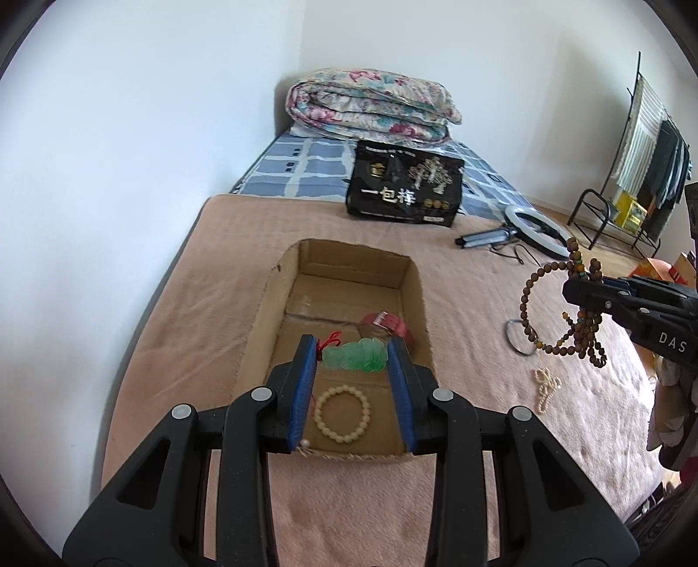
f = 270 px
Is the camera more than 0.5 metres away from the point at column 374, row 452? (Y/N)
N

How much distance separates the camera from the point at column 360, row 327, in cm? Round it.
Its depth is about 30 centimetres.

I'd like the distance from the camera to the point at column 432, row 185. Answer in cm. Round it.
Its depth is about 51 centimetres.

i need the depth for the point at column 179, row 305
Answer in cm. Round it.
Its depth is about 32 centimetres.

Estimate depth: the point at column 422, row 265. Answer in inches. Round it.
18 inches.

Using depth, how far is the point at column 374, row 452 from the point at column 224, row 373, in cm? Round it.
Roughly 18 centimetres in a straight line.

